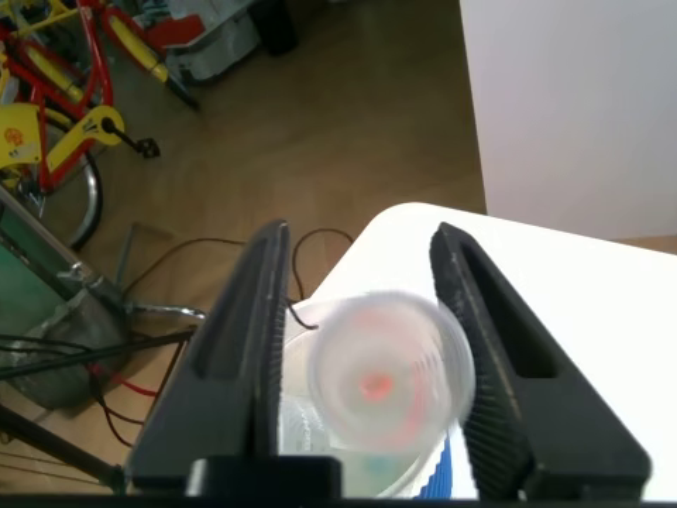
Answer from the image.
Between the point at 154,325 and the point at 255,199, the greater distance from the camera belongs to the point at 255,199.
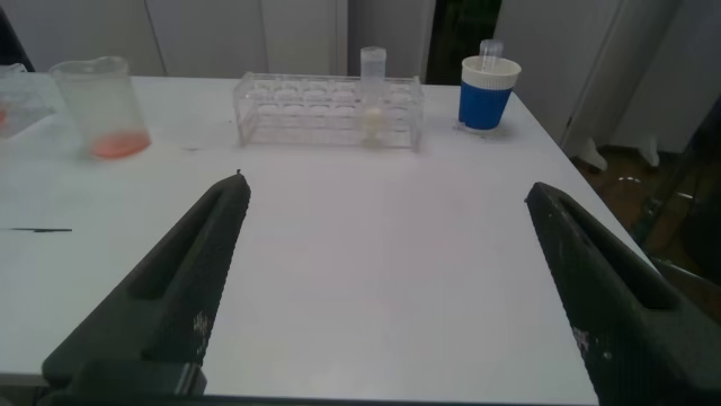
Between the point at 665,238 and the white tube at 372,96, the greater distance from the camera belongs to the point at 665,238.
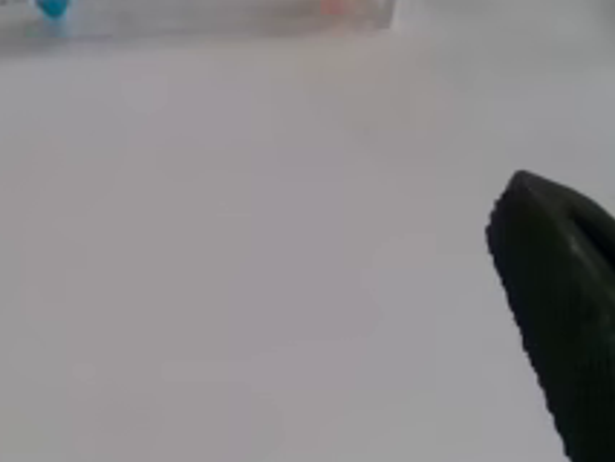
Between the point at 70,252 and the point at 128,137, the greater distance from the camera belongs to the point at 128,137.
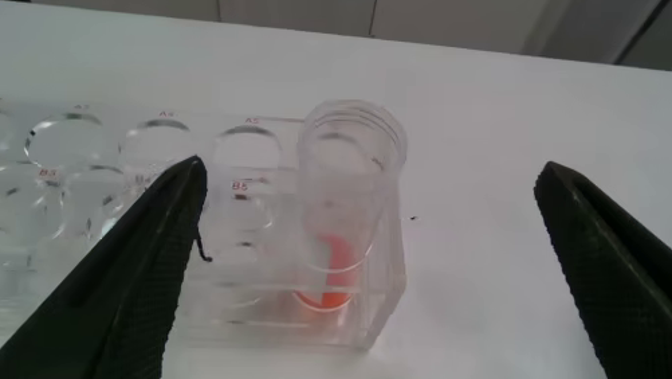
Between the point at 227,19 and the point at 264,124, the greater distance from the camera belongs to the point at 227,19.
